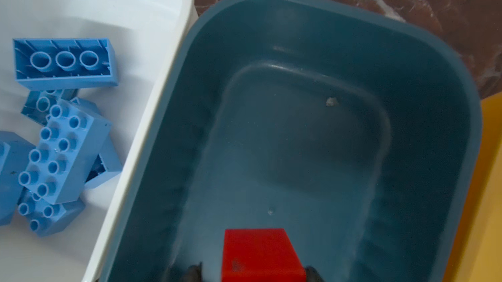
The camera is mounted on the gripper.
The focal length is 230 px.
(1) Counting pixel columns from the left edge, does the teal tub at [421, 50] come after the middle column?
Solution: yes
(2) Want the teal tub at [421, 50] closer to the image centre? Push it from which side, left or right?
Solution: right
